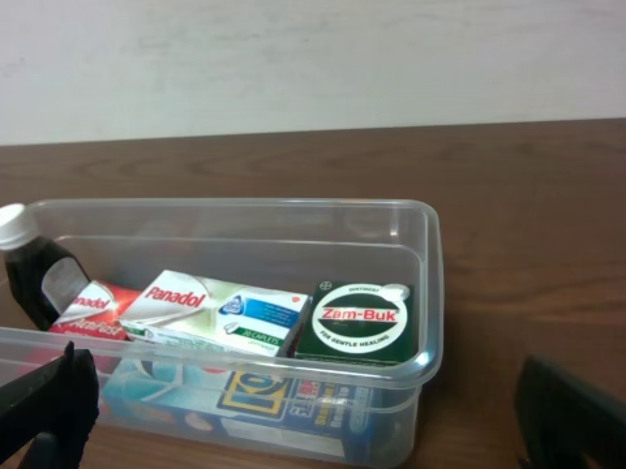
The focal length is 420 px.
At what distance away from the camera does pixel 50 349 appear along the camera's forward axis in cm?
22.2

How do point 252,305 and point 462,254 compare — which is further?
point 462,254

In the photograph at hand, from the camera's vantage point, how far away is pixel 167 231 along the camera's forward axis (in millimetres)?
335

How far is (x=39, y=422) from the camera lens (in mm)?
75

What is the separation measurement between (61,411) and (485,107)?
0.58 m

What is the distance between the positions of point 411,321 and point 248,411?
104 millimetres

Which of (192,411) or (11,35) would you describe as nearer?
(192,411)

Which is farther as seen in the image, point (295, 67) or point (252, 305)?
point (295, 67)

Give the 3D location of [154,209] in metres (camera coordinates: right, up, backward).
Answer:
(-0.123, 0.020, -0.326)

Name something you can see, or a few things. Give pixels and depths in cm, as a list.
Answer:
- green Zam-Buk tin (357, 323): 24.6 cm
- blue pack (244, 390): 22.4 cm
- Panadol box (218, 313): 26.8 cm
- red box (88, 313): 30.7 cm
- upright dark bottle (22, 266): 30.0 cm

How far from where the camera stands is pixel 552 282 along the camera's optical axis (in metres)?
0.33

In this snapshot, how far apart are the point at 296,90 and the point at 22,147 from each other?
0.52 m

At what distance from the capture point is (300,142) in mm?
597

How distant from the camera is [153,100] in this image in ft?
2.12

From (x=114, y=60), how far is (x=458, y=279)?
58.0 centimetres

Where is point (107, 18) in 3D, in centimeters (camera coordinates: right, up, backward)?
(-29.0, 30.4, -58.5)

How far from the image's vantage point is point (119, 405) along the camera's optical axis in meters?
0.26

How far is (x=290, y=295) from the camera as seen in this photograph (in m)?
0.27
